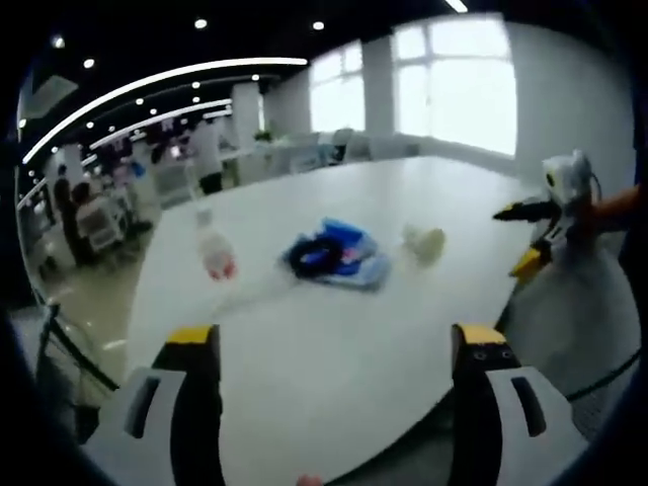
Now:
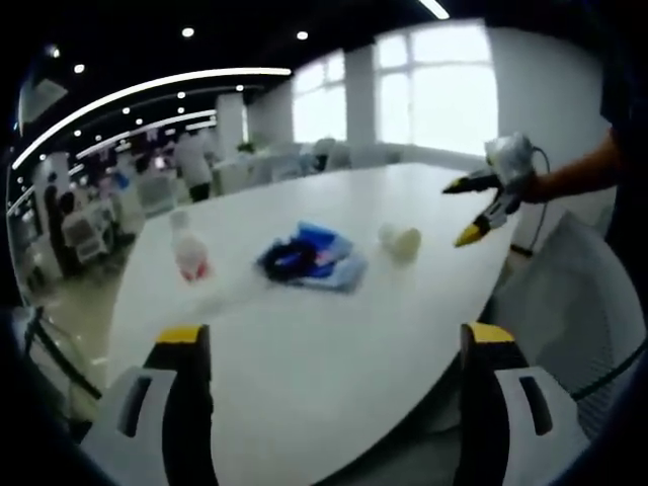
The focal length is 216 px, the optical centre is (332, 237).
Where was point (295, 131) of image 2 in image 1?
[312, 120]
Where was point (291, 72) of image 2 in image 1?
[307, 62]
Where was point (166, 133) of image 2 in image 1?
[181, 122]
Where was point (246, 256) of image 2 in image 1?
[271, 252]
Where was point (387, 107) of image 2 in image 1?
[405, 99]
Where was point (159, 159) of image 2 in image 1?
[175, 148]
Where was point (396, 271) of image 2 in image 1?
[420, 271]
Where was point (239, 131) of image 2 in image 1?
[255, 120]
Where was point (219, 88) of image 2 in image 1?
[234, 78]
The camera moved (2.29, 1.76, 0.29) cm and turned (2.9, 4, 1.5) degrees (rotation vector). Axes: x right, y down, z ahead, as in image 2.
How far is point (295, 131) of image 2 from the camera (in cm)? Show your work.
Same point in image 1: (312, 120)
Lens distortion: too large to triangulate
Depth ≈ 442.0 cm
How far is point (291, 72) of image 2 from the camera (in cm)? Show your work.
Same point in image 1: (307, 62)
Lens distortion: too large to triangulate
Depth ≈ 385.1 cm
